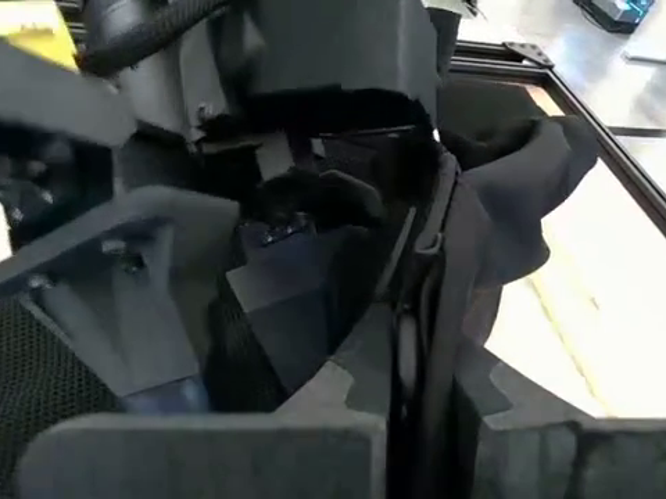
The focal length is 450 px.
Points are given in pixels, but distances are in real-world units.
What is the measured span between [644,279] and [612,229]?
63 mm

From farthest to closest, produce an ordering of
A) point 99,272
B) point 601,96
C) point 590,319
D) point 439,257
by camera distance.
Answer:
1. point 601,96
2. point 590,319
3. point 99,272
4. point 439,257

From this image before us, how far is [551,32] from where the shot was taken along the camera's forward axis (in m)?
2.904

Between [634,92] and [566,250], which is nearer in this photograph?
[566,250]

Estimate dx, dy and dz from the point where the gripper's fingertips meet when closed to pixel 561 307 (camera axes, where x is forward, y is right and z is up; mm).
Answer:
(262, 177, -30)

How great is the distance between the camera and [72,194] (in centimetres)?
11.3

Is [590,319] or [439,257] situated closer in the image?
[439,257]

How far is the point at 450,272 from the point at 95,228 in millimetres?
82

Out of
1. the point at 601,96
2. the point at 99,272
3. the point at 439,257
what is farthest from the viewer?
the point at 601,96

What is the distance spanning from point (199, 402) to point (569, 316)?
0.338m

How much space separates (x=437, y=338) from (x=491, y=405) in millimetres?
21

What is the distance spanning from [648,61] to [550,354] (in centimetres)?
350.6

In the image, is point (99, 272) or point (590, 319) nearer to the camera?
point (99, 272)

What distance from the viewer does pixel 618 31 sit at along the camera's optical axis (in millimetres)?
3168

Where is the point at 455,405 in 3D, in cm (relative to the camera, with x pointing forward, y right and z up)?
(6.6, 1.9, -2.3)

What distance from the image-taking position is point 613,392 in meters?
0.325

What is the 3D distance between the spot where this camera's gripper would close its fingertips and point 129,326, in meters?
0.072

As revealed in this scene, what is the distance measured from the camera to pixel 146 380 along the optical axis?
0.123m

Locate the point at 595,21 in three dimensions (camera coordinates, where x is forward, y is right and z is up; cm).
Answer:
(321.0, 196.4, 170.4)

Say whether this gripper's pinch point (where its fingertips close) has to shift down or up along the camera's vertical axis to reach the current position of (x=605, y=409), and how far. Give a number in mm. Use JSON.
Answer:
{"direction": "down", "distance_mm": 99}

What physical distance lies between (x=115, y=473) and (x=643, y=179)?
23.98 inches

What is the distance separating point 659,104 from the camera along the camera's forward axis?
2519 millimetres

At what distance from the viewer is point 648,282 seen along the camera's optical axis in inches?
16.11

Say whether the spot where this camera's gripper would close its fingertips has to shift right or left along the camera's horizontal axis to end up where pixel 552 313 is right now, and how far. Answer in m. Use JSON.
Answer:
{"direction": "right", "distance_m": 0.167}

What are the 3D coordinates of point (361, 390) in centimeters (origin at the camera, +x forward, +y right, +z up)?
(6.4, 0.4, -2.0)

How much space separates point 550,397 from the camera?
0.062 m

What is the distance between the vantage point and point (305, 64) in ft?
0.410
